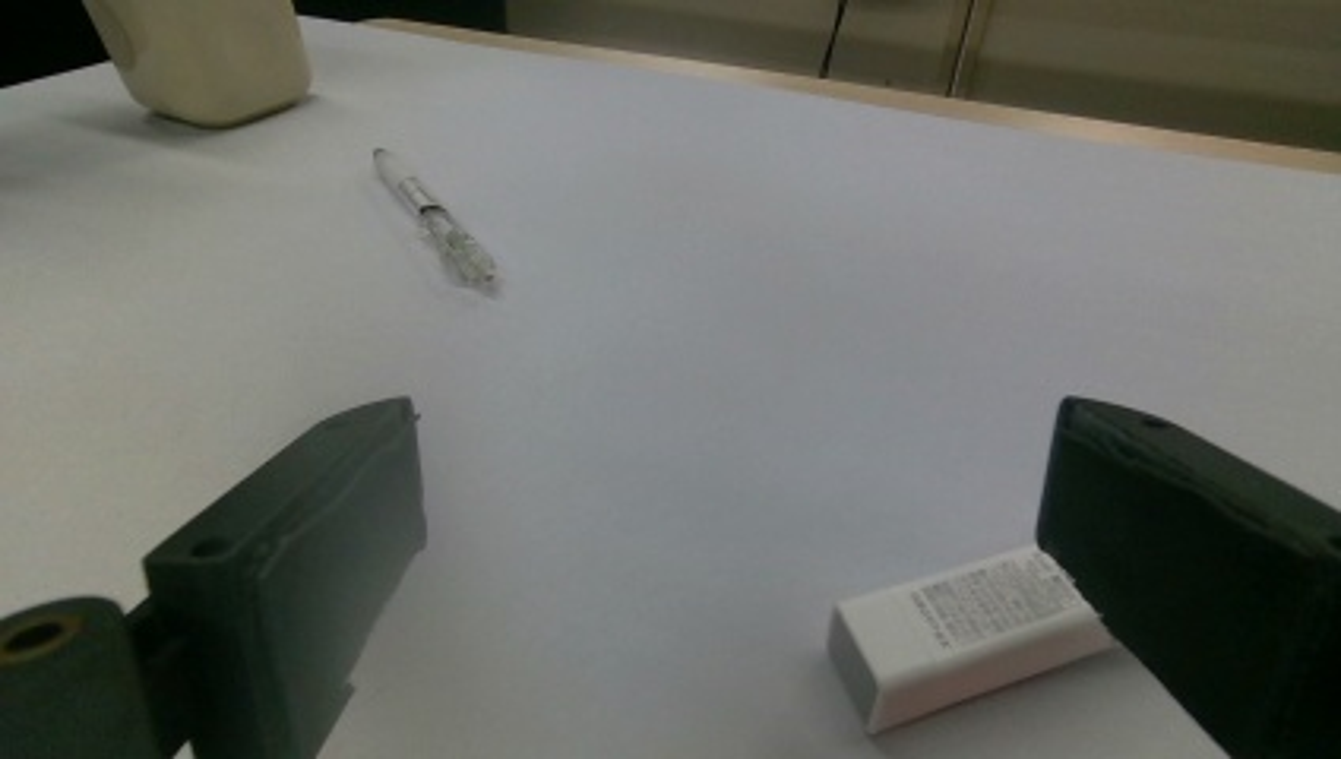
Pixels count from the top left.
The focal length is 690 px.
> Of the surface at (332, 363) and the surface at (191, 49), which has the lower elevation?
surface at (332, 363)
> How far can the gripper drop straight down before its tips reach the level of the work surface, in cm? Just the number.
6.3
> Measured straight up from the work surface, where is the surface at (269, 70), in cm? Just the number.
2.4
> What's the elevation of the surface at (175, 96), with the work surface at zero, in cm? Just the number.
1.9
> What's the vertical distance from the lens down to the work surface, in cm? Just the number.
14.1
